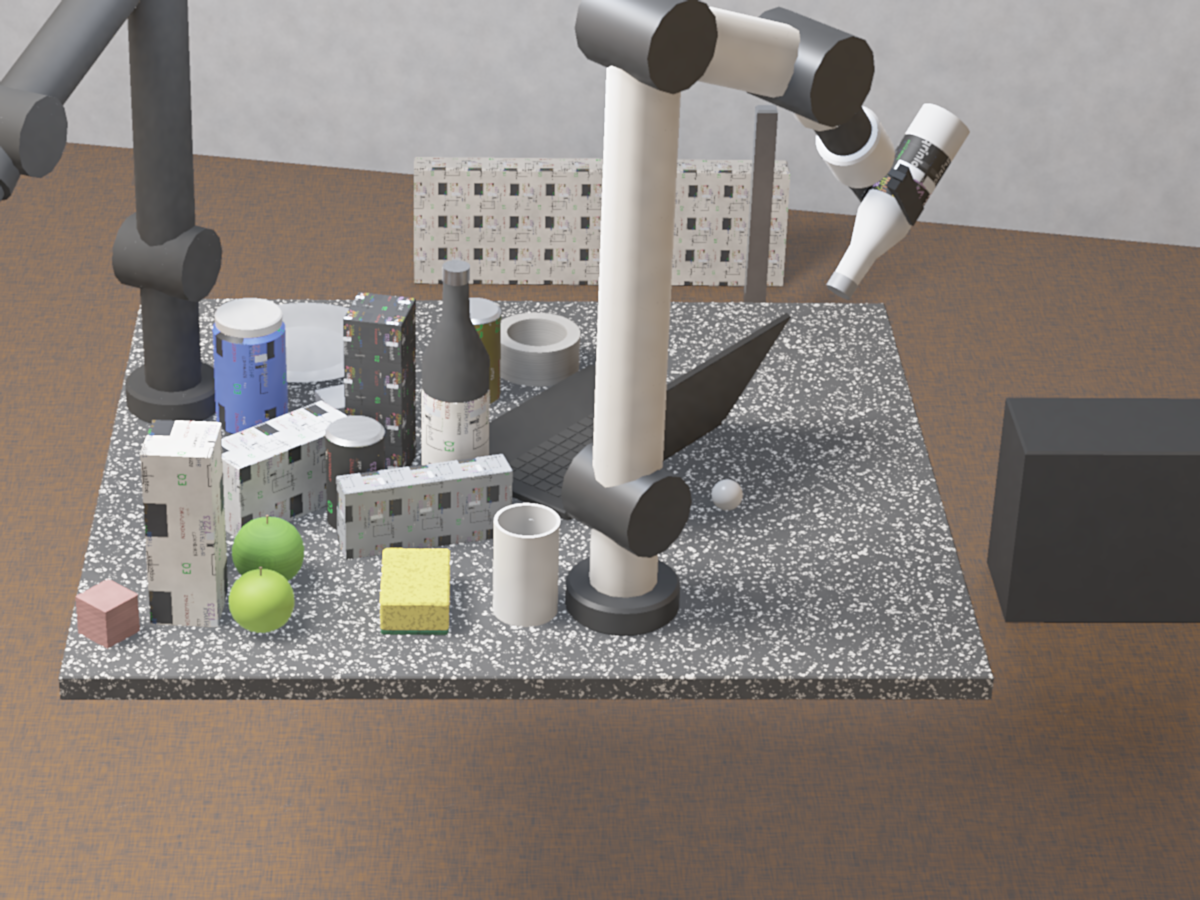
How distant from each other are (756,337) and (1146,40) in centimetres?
259.6

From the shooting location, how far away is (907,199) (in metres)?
3.024

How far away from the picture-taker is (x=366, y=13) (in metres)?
5.794

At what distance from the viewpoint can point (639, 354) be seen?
2.851 metres

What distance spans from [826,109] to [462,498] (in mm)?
637

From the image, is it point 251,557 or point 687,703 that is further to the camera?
point 687,703

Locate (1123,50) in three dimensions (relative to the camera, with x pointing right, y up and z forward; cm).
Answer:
(104.1, 79.5, 557.8)

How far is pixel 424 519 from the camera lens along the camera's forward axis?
3.116 meters

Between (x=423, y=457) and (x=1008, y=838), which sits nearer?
(x=423, y=457)

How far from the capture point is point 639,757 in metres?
4.156

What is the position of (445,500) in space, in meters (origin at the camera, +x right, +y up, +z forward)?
(-0.171, -0.056, 3.112)

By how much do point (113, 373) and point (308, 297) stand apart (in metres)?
0.465

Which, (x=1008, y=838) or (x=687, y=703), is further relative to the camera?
(x=687, y=703)

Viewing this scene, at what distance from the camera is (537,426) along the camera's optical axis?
132.34 inches

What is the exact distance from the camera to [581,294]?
5.484 metres

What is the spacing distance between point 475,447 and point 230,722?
3.929ft

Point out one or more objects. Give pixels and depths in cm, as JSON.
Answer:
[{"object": "mug", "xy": [526, 565], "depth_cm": 296.5}, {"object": "sponge", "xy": [415, 592], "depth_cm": 298.1}]

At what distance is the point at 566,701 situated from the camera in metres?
4.276
